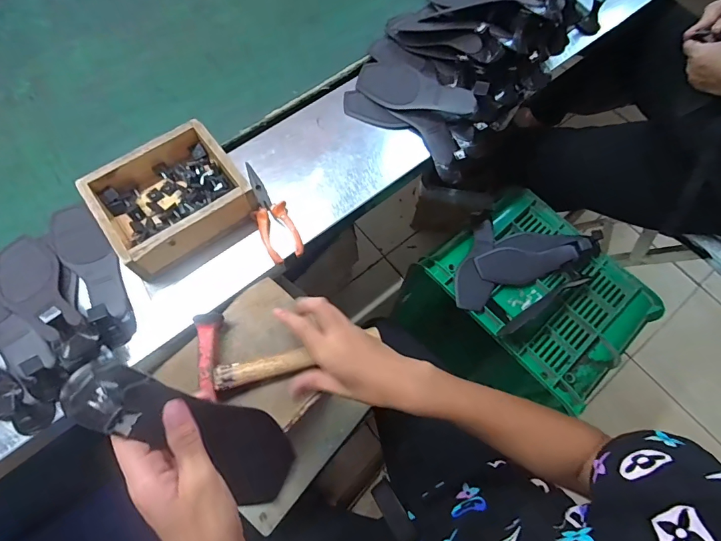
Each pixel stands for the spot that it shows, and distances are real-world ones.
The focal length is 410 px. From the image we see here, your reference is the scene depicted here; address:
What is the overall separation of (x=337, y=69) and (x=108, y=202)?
428 mm

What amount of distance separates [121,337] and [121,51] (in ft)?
1.642

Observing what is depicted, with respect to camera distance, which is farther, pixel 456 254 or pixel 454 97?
pixel 456 254

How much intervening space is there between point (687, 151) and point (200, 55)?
34.61 inches

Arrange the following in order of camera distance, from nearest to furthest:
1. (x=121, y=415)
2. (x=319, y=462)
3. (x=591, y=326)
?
(x=121, y=415) < (x=319, y=462) < (x=591, y=326)

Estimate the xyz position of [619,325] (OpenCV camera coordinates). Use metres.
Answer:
(0.509, 0.108, 0.804)

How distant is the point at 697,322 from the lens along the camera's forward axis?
4.928ft

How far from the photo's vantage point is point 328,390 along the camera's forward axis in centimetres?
45.3

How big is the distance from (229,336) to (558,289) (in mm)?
629

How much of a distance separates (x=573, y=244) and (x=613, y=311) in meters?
0.154

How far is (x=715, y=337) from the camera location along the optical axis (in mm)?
1480

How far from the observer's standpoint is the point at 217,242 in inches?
22.23

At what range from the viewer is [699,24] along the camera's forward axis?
700 millimetres

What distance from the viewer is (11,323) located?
1.685 ft

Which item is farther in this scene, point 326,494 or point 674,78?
point 326,494

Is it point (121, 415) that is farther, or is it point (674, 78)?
point (674, 78)

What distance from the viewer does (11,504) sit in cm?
94.3

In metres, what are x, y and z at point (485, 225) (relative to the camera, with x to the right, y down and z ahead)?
(0.257, -0.093, 0.841)

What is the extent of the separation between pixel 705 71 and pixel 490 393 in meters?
0.669

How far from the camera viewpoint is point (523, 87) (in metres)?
0.673

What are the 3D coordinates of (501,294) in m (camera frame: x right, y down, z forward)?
(0.277, 0.046, 0.803)

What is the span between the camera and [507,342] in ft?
2.446

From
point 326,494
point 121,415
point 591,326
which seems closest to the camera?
point 121,415
